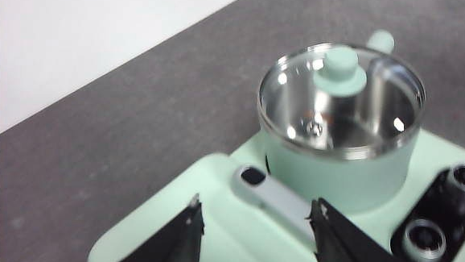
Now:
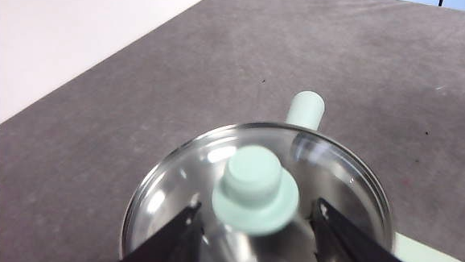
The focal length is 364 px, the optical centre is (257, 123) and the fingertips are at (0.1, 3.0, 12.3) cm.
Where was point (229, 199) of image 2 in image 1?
[324, 77]
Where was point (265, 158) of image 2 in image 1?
[349, 53]
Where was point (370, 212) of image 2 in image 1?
[412, 102]
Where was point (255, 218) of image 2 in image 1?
[337, 87]
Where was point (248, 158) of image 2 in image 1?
[339, 52]
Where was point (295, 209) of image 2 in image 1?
[362, 86]
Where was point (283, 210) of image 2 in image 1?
[355, 85]
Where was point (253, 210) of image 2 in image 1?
[337, 83]
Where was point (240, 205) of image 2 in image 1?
[330, 80]
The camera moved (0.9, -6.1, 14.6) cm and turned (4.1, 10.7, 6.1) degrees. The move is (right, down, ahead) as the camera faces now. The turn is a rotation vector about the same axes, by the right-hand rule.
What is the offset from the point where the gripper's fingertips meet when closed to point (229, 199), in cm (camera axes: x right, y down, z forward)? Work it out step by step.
Match in image 1: (324, 77)
Lens distortion: small
Without the rotation = (324, 77) rotated by (-4.1, -10.7, -6.1) degrees = (251, 101)
Disparity in y = 101 - 199 = -98 px
Pixels from centre = 101 - 123 = -22 px
Depth = (focal length · move down - pixels from centre · move ahead) / disparity = (364 · (-6.1) - (-22) · 14.6) / (-98) = (-2220.4 - (-321.2)) / (-98) = -1899.2 / (-98) = 19.4 cm
Right of the camera = (x - centre x) · depth / focal length = (229 - 257) · 19.4 / 364 = -1.5 cm
Down from the camera = (y - centre y) · depth / focal length = (199 - 123) · 19.4 / 364 = 4.1 cm
Offset = (right, down, depth) - fingertips = (-1.5, 4.1, 19.4) - (0.1, 3.0, 12.3) = (-1.6, 1.1, 7.1) cm
Between the fingers? no
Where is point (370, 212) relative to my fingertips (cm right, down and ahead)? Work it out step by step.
Match in image 1: (412, 102)
Lens distortion: small
Without the rotation = (412, 102) rotated by (-4.1, -10.7, -6.1) degrees = (335, 117)
Disparity in y = 117 - 212 = -95 px
Pixels from centre = 117 - 123 = -6 px
Depth = (focal length · move down - pixels from centre · move ahead) / disparity = (364 · (-6.1) - (-6) · 14.6) / (-95) = (-2220.4 - (-87.6)) / (-95) = -2132.8 / (-95) = 22.5 cm
Right of the camera = (x - centre x) · depth / focal length = (370 - 257) · 22.5 / 364 = 7.0 cm
Down from the camera = (y - centre y) · depth / focal length = (212 - 123) · 22.5 / 364 = 5.5 cm
Offset = (right, down, depth) - fingertips = (7.0, 5.5, 22.5) - (0.1, 3.0, 12.3) = (6.9, 2.5, 10.2) cm
Between the fingers? no
